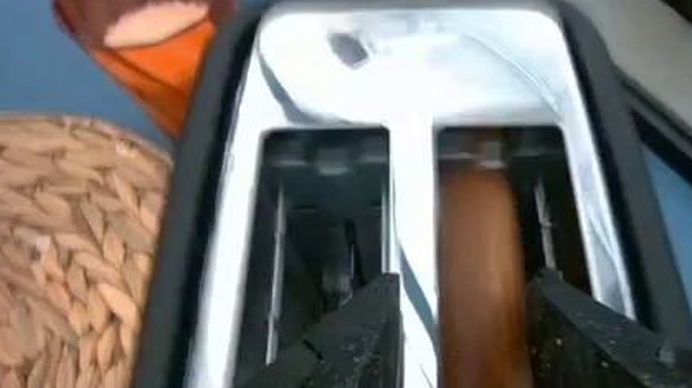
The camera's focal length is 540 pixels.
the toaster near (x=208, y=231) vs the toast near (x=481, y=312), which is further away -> The toaster.
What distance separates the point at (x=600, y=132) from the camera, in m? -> Roughly 0.13 metres.
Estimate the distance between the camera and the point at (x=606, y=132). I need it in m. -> Roughly 0.13 metres.
